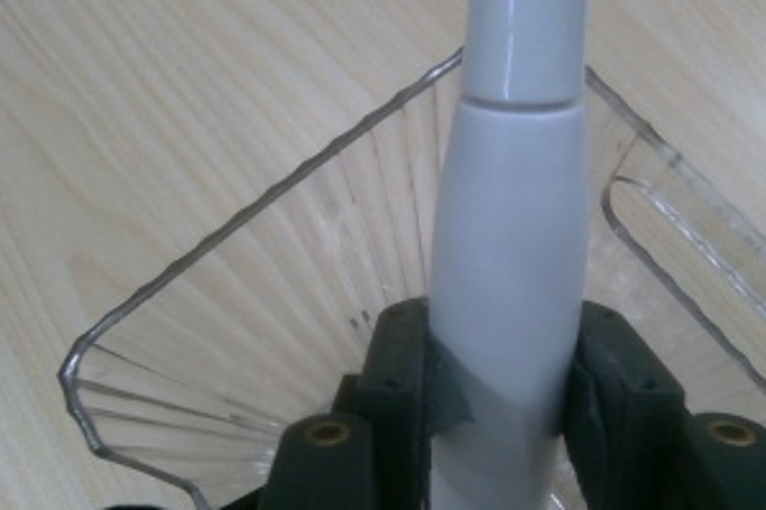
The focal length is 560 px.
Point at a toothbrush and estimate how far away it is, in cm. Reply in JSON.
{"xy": [509, 235], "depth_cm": 7.7}
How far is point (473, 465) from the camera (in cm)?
9.2
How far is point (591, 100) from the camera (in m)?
0.214
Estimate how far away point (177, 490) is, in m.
0.180
